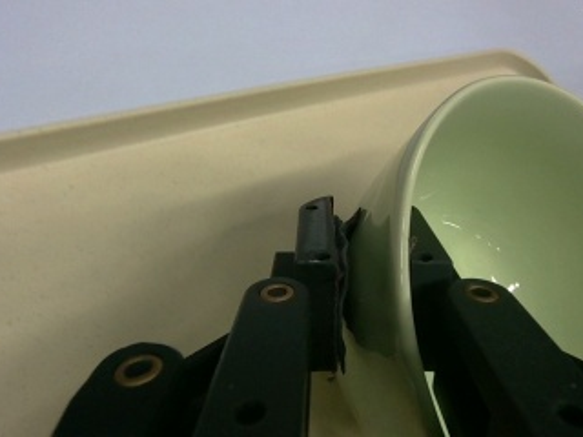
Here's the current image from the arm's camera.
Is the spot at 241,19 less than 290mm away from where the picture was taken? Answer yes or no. yes
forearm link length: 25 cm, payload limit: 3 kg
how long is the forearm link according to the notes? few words 25 cm
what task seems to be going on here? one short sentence The gripper is picking up or placing a bowl by its rim at a tray.
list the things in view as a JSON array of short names ["green bowl", "beige tray", "black gripper"]
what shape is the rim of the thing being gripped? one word Round
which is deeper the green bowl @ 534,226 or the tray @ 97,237 the green bowl
